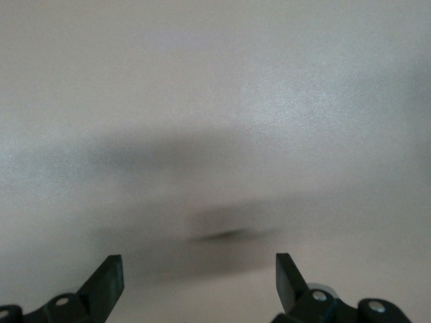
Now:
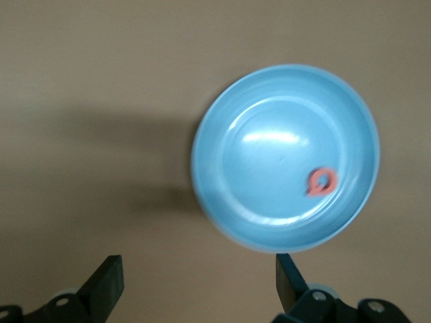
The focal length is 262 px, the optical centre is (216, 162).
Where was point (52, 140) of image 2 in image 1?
[252, 177]
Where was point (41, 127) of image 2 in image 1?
[232, 164]
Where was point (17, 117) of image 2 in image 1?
[196, 162]
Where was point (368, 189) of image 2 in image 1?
out of view
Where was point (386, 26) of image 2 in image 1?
out of view
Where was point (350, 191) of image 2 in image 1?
out of view
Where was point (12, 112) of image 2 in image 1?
[188, 158]
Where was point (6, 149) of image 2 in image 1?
[194, 211]
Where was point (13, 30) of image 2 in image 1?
[160, 45]
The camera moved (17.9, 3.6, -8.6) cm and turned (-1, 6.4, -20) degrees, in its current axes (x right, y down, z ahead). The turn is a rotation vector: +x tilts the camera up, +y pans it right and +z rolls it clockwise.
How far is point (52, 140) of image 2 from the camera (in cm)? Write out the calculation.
Same point in image 1: (252, 177)
Lens distortion: small
With the camera's turn undone = (252, 177) rotated by (1, -6.4, 20) degrees = (217, 179)
Parallax in x = 217 − 52 = 165 px
Pixels from centre = 217 − 216 = 1 px
Depth = (focal length × move right − pixels from centre × move ahead) ÷ parallax = (262 × 17.9 − 1 × (-8.6)) ÷ 165 = (4689.8 − (-8.6)) ÷ 165 = 4698.4 ÷ 165 = 28.5 cm
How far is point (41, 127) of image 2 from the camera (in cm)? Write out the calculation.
Same point in image 1: (232, 164)
Lens distortion: small
With the camera's turn undone = (232, 164) rotated by (1, -6.4, 20) degrees = (202, 160)
Parallax in x = 202 − 41 = 161 px
Pixels from centre = 202 − 216 = -14 px
Depth = (focal length × move right − pixels from centre × move ahead) ÷ parallax = (262 × 17.9 − (-14) × (-8.6)) ÷ 161 = (4689.8 − 120.4) ÷ 161 = 4569.4 ÷ 161 = 28.4 cm
